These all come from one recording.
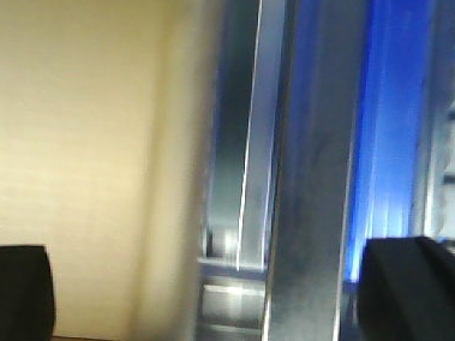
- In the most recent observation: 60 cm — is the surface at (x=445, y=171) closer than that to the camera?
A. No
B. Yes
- B
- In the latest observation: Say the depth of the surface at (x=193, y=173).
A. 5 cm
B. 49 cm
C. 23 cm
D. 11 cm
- D
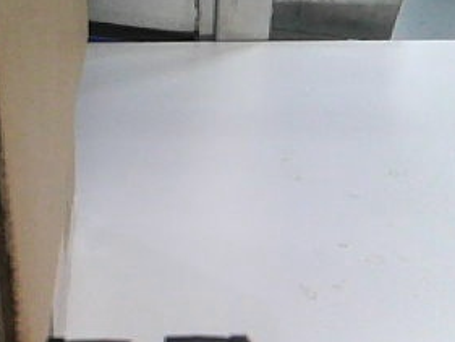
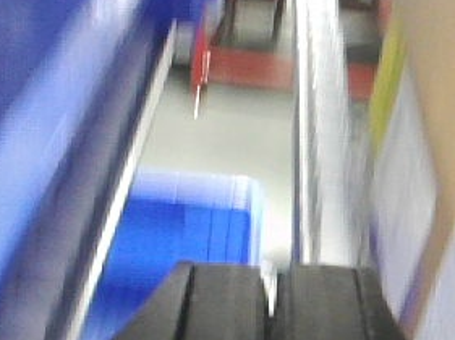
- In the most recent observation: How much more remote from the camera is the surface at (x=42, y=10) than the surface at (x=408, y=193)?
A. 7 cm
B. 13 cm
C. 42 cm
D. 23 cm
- D
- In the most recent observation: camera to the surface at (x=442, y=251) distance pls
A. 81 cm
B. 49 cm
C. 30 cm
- C
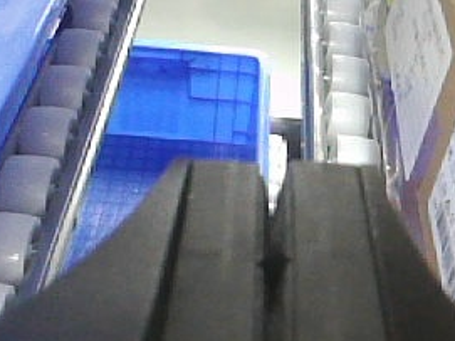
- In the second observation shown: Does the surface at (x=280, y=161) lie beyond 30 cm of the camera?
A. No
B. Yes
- B
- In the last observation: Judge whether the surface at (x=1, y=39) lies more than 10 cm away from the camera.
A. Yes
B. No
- A
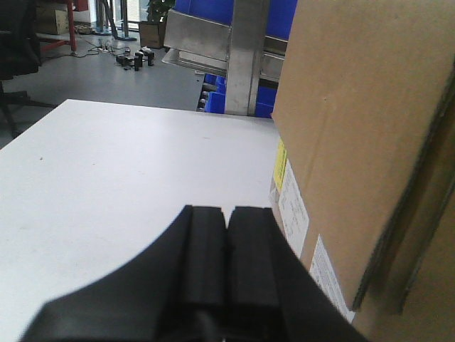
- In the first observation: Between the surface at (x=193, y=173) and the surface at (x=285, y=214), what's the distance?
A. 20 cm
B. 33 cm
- A
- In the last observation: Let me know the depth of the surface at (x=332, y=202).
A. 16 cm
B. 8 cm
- A
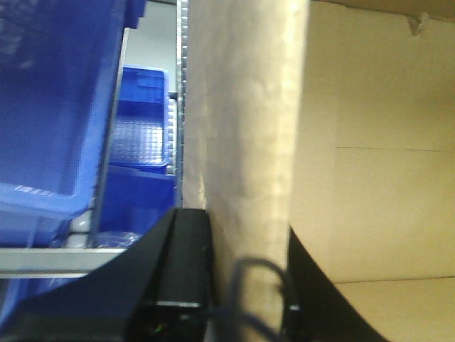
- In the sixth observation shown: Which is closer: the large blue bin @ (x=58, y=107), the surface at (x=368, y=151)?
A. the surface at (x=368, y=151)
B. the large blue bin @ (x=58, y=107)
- A
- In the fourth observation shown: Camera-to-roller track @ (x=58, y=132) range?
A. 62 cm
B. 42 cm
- B
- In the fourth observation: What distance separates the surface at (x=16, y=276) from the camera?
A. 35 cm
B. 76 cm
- A
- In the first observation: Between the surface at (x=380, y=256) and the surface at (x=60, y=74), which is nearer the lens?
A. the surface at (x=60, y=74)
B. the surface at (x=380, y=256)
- B
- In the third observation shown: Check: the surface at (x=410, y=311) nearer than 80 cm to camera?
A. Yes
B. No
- A
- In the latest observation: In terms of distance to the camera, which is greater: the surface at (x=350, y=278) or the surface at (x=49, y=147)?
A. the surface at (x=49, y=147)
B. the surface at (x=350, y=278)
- A
